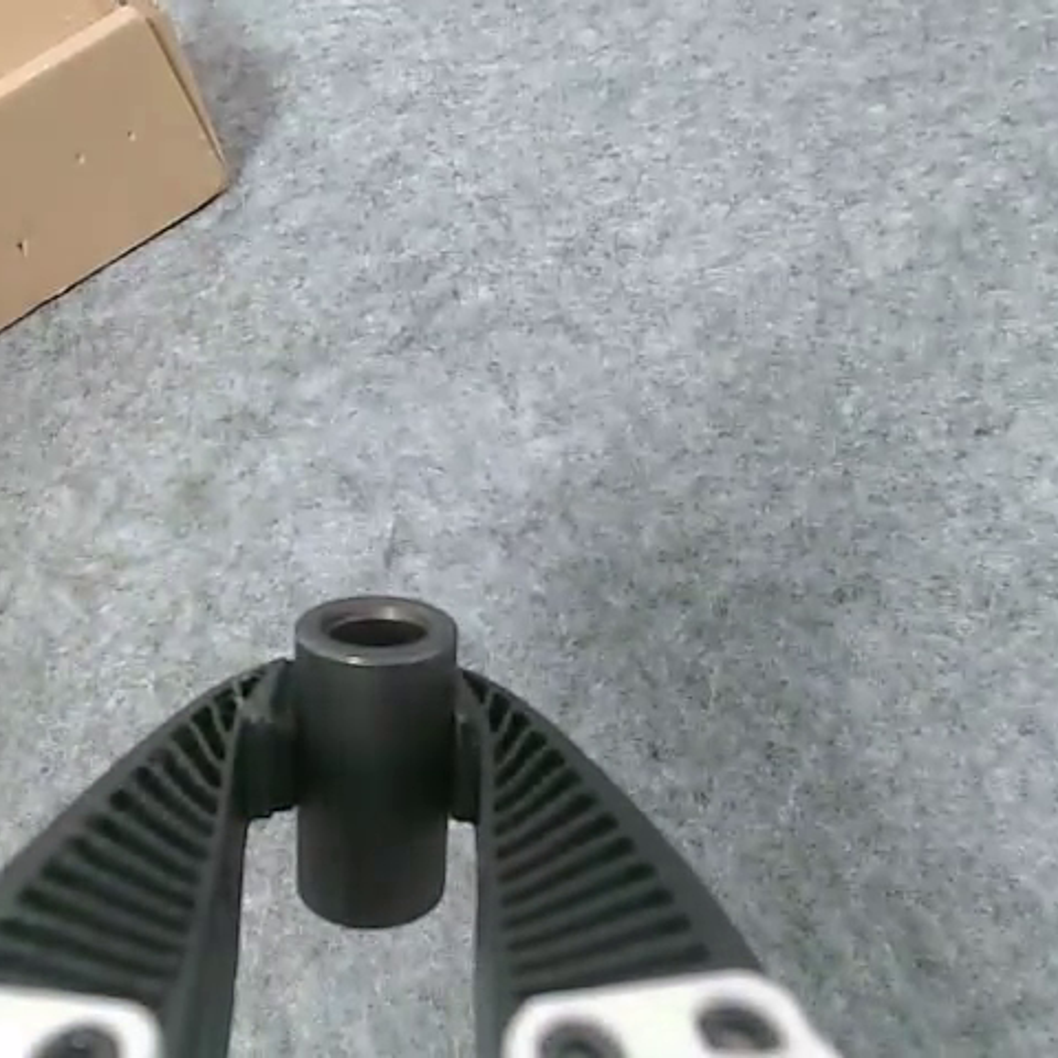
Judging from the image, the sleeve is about 4.3 centimetres long.
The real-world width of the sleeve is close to 1.9 centimetres.
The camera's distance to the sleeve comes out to 12.2 centimetres.
